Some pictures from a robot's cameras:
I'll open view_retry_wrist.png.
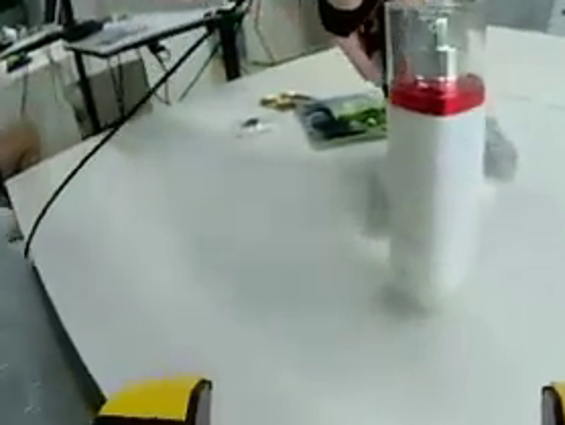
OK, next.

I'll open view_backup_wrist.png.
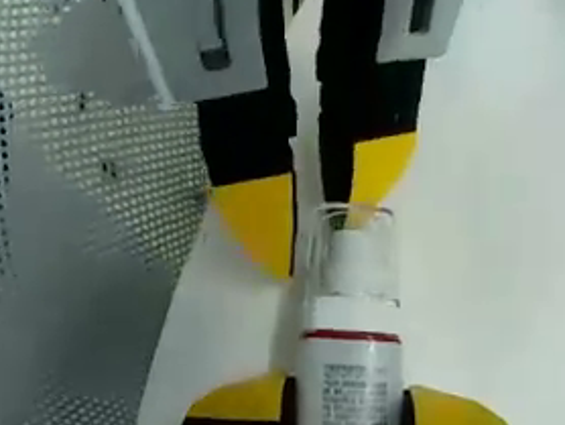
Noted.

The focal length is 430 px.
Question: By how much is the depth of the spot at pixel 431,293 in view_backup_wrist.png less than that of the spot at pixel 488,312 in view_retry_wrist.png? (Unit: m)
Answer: 0.083 m.

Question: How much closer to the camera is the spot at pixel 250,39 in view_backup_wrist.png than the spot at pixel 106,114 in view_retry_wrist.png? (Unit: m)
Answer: 1.692 m.

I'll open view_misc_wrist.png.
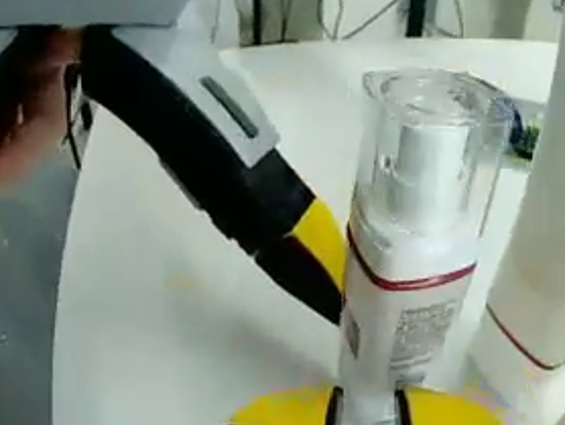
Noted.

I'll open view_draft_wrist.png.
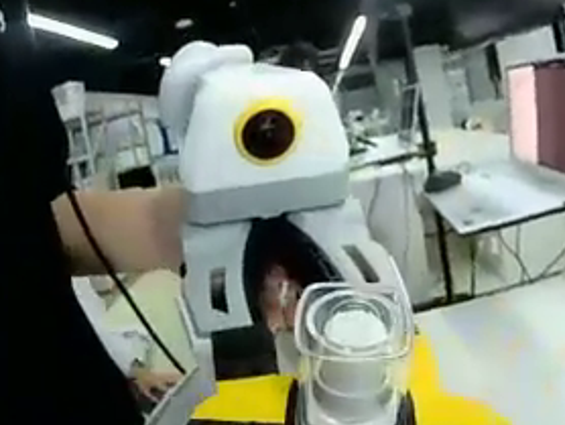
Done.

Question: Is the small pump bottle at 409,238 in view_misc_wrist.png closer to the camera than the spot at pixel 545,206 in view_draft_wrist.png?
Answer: Yes.

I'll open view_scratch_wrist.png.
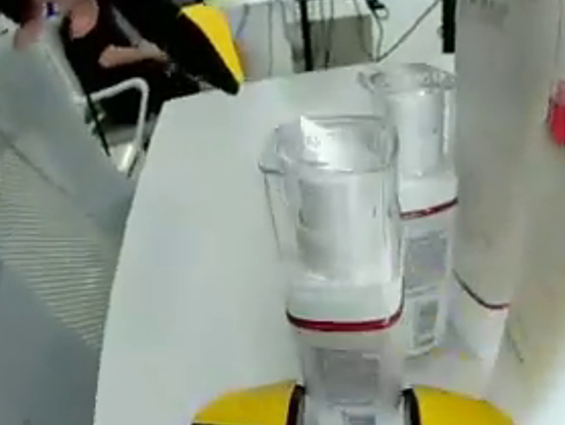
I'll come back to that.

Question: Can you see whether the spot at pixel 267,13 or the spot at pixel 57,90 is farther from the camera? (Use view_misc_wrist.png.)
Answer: The spot at pixel 267,13.

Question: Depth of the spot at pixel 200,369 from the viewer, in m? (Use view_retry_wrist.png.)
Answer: 0.227 m.

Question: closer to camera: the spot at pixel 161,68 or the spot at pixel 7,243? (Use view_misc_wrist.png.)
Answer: The spot at pixel 161,68.

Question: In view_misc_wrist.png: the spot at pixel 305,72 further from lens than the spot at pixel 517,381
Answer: Yes.

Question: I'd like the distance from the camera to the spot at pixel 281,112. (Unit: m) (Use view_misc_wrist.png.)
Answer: 0.367 m.

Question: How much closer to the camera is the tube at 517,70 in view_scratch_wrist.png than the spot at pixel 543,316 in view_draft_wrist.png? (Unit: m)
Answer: 0.425 m.

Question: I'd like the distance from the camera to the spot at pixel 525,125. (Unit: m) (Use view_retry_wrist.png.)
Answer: 0.431 m.

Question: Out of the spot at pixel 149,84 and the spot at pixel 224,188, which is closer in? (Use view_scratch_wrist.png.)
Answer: The spot at pixel 224,188.

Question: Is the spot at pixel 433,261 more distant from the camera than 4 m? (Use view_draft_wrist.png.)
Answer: No.

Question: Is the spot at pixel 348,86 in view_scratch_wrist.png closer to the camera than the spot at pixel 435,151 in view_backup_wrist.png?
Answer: No.

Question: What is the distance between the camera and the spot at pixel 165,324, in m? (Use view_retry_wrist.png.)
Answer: 0.261 m.

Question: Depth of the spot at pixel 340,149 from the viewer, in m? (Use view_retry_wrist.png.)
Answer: 0.437 m.

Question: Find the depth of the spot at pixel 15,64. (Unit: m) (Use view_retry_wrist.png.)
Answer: 1.528 m.

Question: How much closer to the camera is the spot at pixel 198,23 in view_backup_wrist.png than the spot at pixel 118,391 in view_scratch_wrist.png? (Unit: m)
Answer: 0.101 m.

